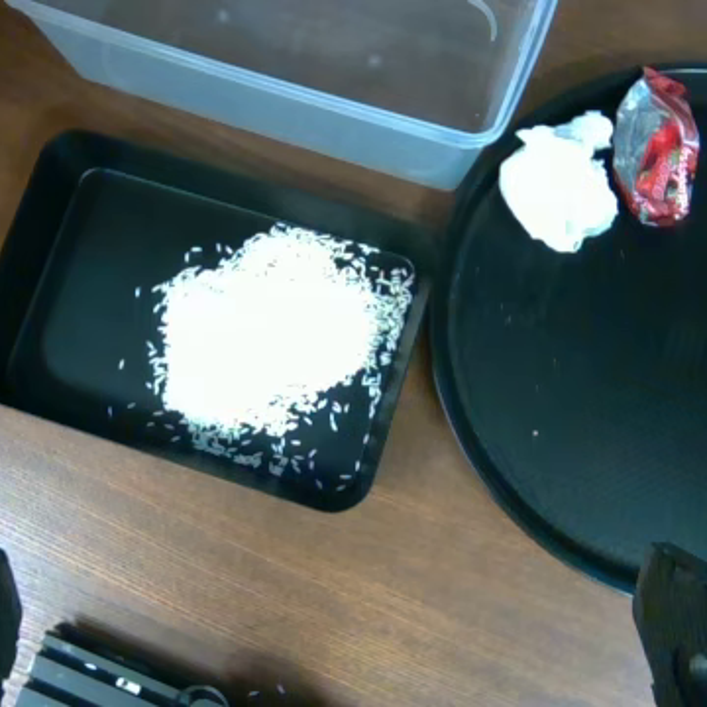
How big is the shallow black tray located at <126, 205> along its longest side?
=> 273 mm
